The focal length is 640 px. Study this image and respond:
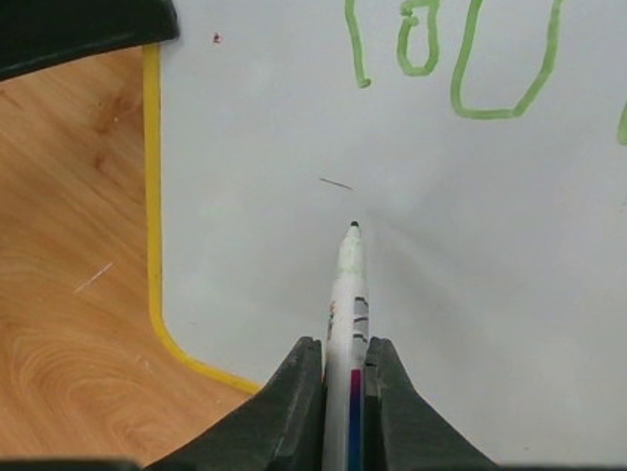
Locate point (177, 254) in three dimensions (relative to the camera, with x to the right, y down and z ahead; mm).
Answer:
(-52, 8, 252)

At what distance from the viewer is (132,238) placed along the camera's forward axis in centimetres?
33.1

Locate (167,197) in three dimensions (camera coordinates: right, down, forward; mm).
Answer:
(-53, -14, 241)

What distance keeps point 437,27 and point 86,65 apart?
0.263 m

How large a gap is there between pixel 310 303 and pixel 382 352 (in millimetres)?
108

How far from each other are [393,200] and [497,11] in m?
0.065

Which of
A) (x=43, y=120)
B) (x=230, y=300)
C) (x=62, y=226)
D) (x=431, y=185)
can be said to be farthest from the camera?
(x=43, y=120)

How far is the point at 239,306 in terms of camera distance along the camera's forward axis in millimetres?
251

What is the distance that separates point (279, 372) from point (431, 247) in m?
0.100

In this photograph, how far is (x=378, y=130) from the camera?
0.195 metres

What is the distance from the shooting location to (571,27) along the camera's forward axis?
0.161 m

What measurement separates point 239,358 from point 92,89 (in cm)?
19.3

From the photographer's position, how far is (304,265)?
230 millimetres

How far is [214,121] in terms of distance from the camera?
0.218 meters

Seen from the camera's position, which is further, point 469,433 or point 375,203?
point 469,433

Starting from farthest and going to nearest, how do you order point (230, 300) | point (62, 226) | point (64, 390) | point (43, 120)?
point (43, 120) > point (62, 226) > point (64, 390) > point (230, 300)

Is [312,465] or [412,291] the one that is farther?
[412,291]

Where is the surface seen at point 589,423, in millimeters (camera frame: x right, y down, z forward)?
(98, 66, 213)

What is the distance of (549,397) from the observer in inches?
8.45

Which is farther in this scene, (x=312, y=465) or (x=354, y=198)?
(x=354, y=198)

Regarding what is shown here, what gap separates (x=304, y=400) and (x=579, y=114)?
11.7cm

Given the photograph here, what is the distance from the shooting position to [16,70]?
203 millimetres

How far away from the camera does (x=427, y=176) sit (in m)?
0.196
